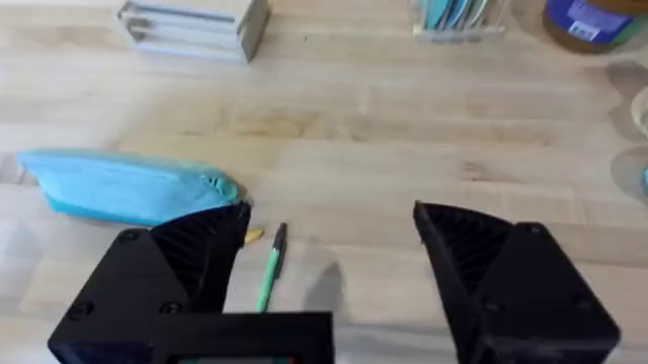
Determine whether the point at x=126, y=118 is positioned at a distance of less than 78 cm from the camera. yes
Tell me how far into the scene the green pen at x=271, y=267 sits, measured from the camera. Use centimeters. Roughly 41.6 cm from the viewpoint.
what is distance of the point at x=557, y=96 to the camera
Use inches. About 19.2 in from the camera.
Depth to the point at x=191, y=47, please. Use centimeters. Approximately 54.9 cm.
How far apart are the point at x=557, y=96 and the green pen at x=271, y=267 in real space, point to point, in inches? 16.8 in
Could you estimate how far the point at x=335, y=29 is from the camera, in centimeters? The camera is 56.0 cm from the point at x=335, y=29.
